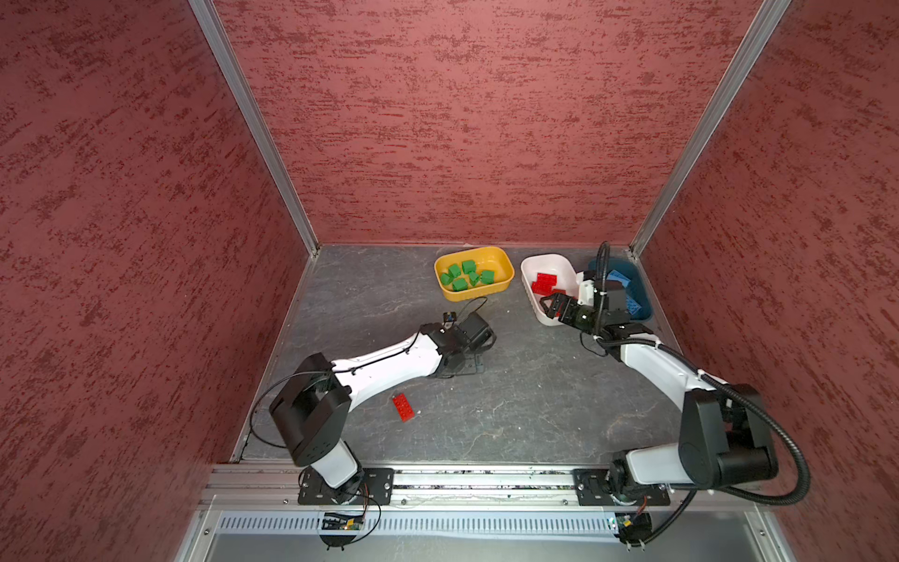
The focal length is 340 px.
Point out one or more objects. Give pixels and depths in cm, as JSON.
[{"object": "red lego brick long", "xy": [405, 411], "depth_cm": 85.3}]
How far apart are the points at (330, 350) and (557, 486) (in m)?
0.690
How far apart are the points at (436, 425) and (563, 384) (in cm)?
35.5
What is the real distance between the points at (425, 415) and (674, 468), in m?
0.542
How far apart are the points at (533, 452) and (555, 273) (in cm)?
56.8
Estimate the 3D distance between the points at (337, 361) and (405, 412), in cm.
42.7
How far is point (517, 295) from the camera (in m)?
1.104
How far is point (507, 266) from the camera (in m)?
1.114
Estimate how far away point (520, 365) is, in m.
0.954
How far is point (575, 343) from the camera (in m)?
0.997
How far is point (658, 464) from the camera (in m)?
0.576
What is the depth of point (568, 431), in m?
0.842
